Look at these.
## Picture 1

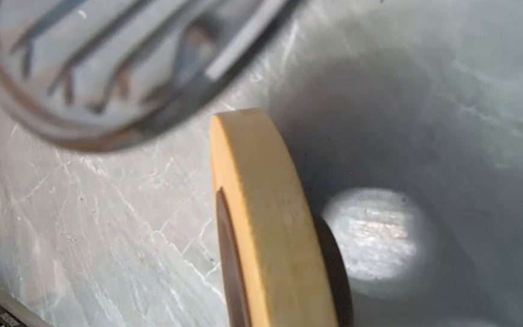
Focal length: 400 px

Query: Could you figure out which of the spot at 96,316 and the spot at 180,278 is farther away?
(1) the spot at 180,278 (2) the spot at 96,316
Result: 2
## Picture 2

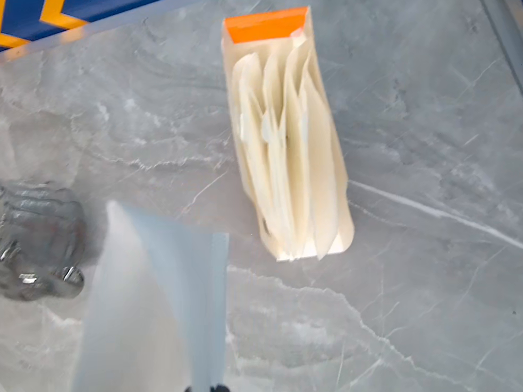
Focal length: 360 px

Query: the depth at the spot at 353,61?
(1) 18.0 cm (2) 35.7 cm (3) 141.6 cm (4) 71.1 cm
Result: 2
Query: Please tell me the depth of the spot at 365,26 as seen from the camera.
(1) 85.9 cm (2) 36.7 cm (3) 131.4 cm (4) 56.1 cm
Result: 2
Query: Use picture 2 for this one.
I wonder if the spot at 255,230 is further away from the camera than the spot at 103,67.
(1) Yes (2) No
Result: 2
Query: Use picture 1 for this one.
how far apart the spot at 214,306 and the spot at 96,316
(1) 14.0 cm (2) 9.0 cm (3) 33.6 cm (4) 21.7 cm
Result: 1
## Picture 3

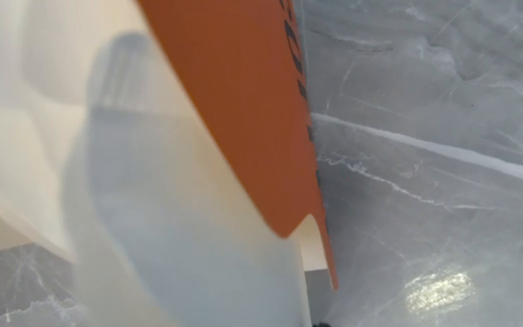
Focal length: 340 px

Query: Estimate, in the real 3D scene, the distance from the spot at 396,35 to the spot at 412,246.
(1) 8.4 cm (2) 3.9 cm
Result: 1
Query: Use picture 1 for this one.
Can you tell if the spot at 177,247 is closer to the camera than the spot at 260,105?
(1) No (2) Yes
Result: 1
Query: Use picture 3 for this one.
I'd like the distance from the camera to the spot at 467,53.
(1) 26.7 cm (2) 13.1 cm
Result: 2
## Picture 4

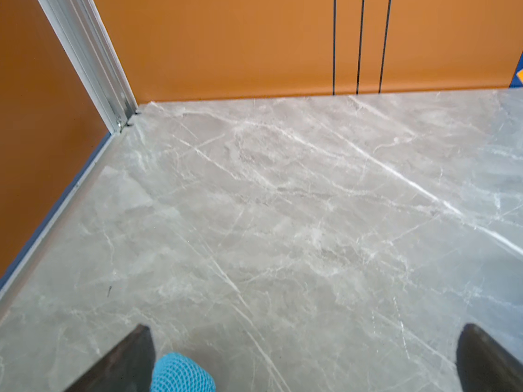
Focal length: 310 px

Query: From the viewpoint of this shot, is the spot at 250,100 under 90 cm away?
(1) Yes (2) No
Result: 1
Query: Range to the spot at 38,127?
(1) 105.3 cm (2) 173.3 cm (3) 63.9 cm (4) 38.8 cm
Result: 4
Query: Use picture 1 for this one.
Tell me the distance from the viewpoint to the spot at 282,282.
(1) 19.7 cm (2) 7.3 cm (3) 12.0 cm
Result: 2
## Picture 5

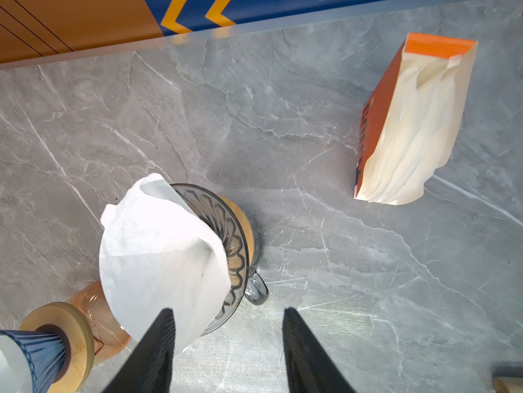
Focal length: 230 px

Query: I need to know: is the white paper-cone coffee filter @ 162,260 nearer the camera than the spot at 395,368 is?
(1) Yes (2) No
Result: 1
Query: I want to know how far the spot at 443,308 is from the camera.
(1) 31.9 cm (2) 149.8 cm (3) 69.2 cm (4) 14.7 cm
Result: 1
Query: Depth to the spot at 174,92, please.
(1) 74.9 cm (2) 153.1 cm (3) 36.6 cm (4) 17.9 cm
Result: 3
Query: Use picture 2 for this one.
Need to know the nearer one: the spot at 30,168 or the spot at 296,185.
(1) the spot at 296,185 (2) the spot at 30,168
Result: 1
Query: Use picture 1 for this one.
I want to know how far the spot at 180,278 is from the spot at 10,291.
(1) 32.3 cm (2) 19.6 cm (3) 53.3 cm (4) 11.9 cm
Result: 1
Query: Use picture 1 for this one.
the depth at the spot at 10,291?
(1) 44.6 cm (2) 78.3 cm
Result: 1
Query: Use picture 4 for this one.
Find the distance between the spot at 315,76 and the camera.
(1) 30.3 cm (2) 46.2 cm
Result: 2
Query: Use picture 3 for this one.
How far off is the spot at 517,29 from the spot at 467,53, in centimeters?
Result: 2.2 cm
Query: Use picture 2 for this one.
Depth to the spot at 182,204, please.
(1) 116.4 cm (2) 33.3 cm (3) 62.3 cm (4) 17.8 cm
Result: 2
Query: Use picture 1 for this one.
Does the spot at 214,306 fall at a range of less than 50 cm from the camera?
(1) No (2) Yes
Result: 2
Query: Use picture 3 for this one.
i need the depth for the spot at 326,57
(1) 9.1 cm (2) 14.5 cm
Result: 2
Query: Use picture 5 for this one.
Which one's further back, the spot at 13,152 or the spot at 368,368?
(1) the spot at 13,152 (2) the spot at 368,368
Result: 1
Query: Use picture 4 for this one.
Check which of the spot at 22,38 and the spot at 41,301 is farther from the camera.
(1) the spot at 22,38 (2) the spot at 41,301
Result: 1
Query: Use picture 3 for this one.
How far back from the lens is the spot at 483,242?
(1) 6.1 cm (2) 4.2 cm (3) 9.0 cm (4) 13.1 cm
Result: 4
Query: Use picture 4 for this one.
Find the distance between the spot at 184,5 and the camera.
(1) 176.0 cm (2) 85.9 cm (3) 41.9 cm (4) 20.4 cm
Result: 3
